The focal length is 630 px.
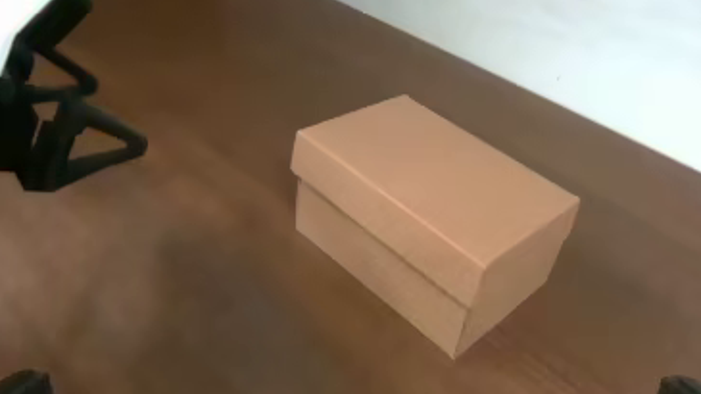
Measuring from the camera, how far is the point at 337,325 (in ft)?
1.656

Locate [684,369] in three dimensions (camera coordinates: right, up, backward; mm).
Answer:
(271, -140, -504)

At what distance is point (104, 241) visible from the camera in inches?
21.69

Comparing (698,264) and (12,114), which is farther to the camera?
(698,264)

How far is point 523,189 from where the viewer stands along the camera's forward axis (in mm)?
499

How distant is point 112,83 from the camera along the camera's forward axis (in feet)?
2.477

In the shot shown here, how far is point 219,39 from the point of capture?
34.64 inches

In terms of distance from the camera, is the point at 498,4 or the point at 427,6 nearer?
the point at 498,4

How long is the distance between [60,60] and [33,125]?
10.2 centimetres

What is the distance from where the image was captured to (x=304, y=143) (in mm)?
519

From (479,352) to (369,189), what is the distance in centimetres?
15.7

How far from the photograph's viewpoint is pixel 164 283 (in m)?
0.521

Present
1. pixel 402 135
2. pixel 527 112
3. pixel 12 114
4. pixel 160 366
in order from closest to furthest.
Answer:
pixel 12 114
pixel 160 366
pixel 402 135
pixel 527 112

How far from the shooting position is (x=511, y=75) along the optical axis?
0.867m

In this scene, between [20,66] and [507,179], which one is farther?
[507,179]

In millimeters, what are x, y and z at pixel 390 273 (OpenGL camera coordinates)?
(33, -62, -509)

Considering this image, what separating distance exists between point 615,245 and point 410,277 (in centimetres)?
25.2

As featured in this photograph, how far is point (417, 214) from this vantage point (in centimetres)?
45.5

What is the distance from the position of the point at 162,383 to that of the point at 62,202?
22.9 cm

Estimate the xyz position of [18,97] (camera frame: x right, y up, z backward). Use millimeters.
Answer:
(-211, 64, -394)

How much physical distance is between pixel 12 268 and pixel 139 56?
0.390 meters

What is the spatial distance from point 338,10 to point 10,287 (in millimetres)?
680

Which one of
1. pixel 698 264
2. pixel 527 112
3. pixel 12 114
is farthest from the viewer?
pixel 527 112
